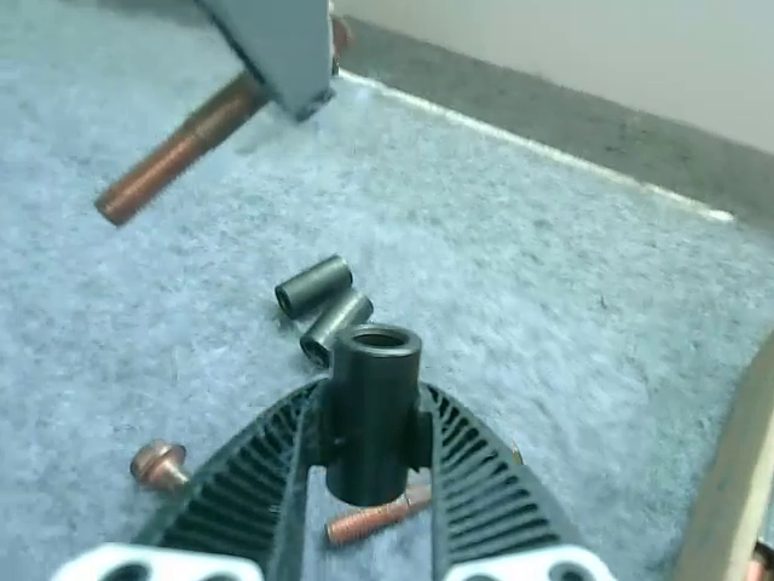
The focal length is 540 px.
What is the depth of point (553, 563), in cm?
7.2
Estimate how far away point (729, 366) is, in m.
0.255
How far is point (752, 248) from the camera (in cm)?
31.5
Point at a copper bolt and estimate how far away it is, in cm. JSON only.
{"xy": [157, 462], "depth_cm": 19.2}
